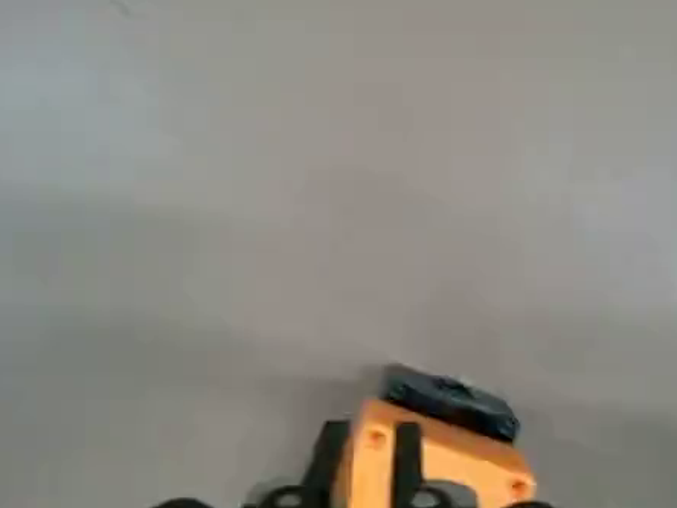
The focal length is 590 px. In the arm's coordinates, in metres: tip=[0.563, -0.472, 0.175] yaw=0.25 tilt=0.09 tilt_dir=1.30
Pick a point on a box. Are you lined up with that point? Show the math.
Box: at (450, 466)
Going straight down, the gripper lands at: (381, 337)
Offset right in the picture ≈ 0.031 m
Offset up in the picture ≈ -0.042 m
Picture right, in the arm's axes = (cos(yaw), sin(yaw)) = (cos(0.25), sin(0.25)) = (0.969, 0.247)
Picture up, in the arm's axes = (-sin(yaw), cos(yaw)) = (-0.247, 0.969)
Move = offset right × picture right + offset up × picture up = 0.031 × (0.969, 0.247) + (-0.042) × (-0.247, 0.969) = (0.040, -0.033) m
New position = tip + move = (0.563, -0.472) + (0.040, -0.033) = (0.603, -0.505) m
Distance to move = √(0.040² + (-0.033)²) = 0.052 m
Lined up (within 0.02 m)? 0.052 ≥ 0.02, so no
